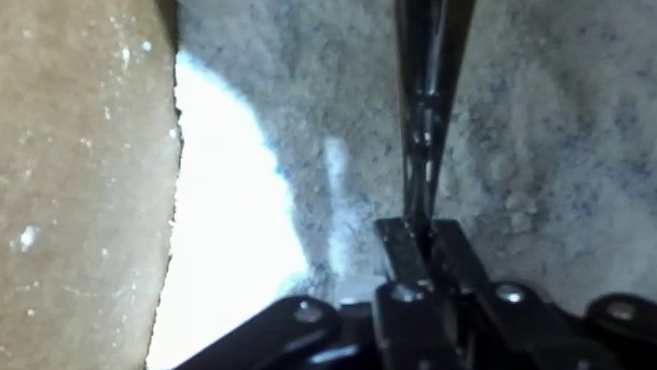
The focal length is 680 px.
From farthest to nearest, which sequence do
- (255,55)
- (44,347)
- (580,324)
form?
(255,55), (44,347), (580,324)

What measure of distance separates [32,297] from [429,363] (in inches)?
3.35

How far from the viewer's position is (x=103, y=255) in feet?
0.543

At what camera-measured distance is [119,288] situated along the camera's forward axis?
178 mm

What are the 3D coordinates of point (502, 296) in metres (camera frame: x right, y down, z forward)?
(0.032, 0.021, 0.128)

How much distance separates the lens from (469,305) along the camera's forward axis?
0.435ft

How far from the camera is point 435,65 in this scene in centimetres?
15.1

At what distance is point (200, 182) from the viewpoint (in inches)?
7.88

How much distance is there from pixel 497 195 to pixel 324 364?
9.3 centimetres

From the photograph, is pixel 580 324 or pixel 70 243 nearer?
pixel 580 324

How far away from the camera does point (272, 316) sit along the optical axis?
119 millimetres

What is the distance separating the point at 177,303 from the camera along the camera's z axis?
8.03 inches

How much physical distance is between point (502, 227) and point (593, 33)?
56 millimetres

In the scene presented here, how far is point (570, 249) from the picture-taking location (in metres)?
0.189

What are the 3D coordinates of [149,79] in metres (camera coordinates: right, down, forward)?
(-0.046, -0.027, 0.172)

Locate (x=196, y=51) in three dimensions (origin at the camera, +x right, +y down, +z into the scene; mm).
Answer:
(-36, -36, 185)

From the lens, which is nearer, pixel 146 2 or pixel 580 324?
pixel 580 324

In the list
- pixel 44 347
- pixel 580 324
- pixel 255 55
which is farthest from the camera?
pixel 255 55

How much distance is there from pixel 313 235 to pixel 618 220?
83mm

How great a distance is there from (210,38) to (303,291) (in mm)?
77

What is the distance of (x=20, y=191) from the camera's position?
12.8 cm

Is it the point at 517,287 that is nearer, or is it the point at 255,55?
the point at 517,287

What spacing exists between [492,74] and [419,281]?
78mm
